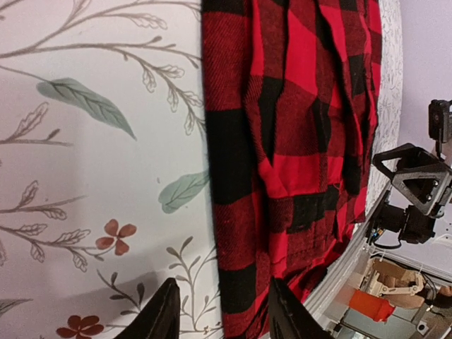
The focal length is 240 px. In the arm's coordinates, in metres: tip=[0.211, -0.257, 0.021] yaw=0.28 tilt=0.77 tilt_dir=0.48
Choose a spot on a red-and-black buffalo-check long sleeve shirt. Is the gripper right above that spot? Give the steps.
Red-and-black buffalo-check long sleeve shirt: pixel (292, 65)
Spot straight below the gripper: (194, 265)
Gap right in the picture ≈ 0.056 m
Gap up in the picture ≈ 0.092 m
Picture right, in the arm's axes = (cos(yaw), sin(yaw)) = (cos(0.28), sin(0.28)) = (0.961, 0.276)
Picture up, in the arm's axes = (-sin(yaw), cos(yaw)) = (-0.276, 0.961)
Move = gap right × picture right + gap up × picture up = 0.056 × (0.961, 0.276) + 0.092 × (-0.276, 0.961) = (0.028, 0.104) m
New position = tip + move = (0.211, -0.257) + (0.028, 0.104) = (0.239, -0.153) m
Distance to move = √(0.028² + 0.104²) = 0.108 m
Lined up (within 0.02 m)? 0.108 ≥ 0.02, so no
